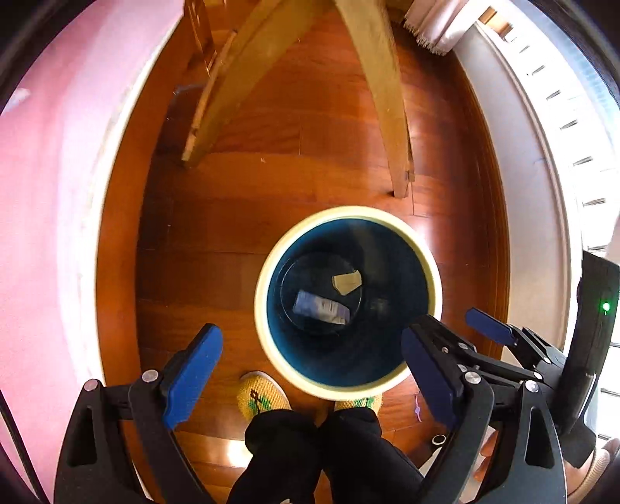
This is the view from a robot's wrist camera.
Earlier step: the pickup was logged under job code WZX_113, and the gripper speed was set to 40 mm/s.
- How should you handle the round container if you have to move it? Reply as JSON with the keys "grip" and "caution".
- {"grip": "hold it firmly by the rim", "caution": "keep it upright so the contents do not spill"}
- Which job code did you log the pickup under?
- The pickup was logged under job code WZX_113.
- Please estimate how far the point at column 347, row 281 lies from the point at column 321, row 307.
- about 0.079 m
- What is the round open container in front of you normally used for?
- It is normally used for holding things such as rubbish that people throw away.
- The point at column 321, row 307 is how far from the camera?
- about 0.498 m
- Which is closer to where the photo was taken from, the bin at column 264, row 341 or the point at column 347, row 281?
- the bin
- Estimate how far point column 424, row 140 lies from the bin at column 264, row 341 in the physical scene.
- about 0.685 m
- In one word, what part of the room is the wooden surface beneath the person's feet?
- Floor
